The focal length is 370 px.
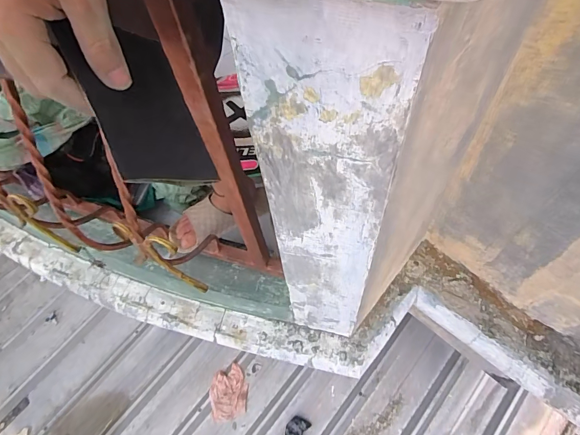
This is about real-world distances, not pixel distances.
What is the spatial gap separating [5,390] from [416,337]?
2145mm

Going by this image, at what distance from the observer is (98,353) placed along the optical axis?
2.006 metres

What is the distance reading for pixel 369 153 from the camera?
32.5 centimetres

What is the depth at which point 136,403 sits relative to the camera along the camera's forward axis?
1.889 m

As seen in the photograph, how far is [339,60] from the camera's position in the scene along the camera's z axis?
0.250m

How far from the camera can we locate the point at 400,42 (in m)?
0.226

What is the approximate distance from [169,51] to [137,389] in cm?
195.2

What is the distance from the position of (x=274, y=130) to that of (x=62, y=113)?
29.05 inches

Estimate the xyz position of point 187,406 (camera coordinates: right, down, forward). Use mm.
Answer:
(-486, 906, 1855)

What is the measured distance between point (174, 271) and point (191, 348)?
144.3cm

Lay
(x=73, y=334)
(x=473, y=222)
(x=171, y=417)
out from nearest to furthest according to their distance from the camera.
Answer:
(x=473, y=222) < (x=171, y=417) < (x=73, y=334)

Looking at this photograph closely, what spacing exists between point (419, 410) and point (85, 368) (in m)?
1.677

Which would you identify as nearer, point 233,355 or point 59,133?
point 59,133

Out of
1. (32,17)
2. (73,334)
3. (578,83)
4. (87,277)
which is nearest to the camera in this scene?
(32,17)

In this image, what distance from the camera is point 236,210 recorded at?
0.624 m

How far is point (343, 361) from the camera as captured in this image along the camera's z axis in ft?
3.019

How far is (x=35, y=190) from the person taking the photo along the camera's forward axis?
92.2cm

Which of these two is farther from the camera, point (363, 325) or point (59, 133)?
point (363, 325)

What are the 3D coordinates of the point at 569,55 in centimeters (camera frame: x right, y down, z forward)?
(37.0, -21.4, 45.6)

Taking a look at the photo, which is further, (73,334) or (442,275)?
(73,334)

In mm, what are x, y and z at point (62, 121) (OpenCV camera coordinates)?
(-509, -216, 849)

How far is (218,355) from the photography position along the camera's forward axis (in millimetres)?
1897

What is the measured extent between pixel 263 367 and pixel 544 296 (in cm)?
135.2
